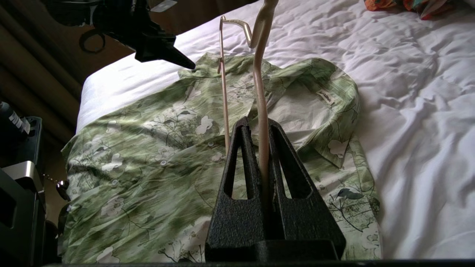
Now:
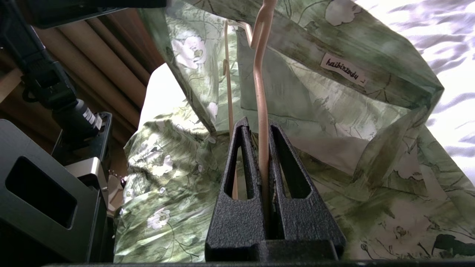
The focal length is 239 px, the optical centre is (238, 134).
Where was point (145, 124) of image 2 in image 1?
[87, 126]
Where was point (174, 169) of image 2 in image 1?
[125, 164]
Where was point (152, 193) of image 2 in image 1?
[103, 186]
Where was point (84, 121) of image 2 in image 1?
[11, 125]
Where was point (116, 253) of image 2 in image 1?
[69, 245]
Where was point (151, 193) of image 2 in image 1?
[102, 186]
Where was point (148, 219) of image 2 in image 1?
[102, 208]
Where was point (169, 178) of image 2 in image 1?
[121, 171]
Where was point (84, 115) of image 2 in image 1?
[11, 118]
